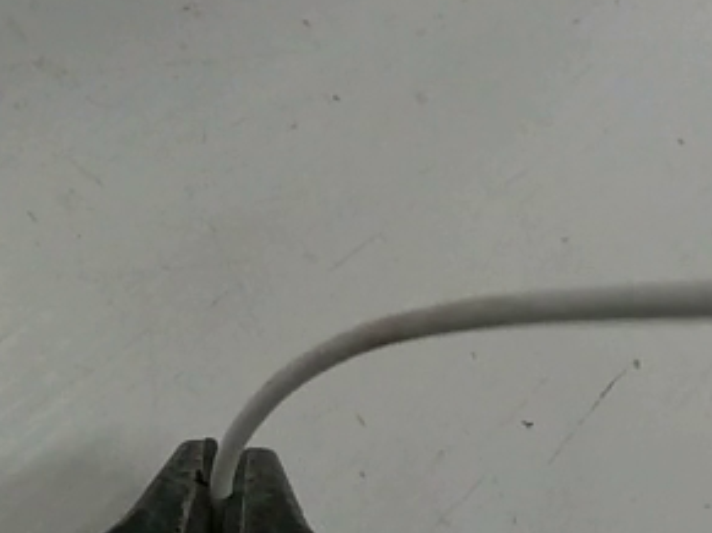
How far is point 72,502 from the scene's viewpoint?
15.0 cm

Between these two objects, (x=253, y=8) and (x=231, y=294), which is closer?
(x=231, y=294)

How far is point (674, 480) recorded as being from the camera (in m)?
0.235

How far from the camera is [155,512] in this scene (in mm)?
107

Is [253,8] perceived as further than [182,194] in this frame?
Yes

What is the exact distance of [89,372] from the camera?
159mm

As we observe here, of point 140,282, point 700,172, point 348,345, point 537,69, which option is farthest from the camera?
point 700,172

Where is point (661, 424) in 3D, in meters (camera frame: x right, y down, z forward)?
(0.074, 0.039, 0.239)

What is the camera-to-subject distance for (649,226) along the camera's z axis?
10.24 inches

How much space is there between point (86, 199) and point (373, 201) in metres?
0.064

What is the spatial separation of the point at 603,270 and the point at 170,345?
0.120 metres

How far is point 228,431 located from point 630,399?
0.109m

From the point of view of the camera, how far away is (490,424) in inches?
8.15

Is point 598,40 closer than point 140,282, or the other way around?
point 140,282

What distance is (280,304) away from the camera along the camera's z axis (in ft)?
0.608

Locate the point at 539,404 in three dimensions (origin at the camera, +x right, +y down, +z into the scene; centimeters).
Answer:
(4.1, 3.1, 21.7)

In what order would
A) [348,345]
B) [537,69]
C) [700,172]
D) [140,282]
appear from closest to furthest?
[140,282] < [348,345] < [537,69] < [700,172]

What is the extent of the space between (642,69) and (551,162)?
2.13 inches

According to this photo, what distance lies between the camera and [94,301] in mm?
163

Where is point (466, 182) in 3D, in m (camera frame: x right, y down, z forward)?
(0.025, -0.019, 0.226)

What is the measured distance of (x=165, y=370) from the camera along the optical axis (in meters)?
0.167

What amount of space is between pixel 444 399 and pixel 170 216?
0.069 metres

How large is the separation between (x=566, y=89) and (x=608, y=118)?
1.5cm
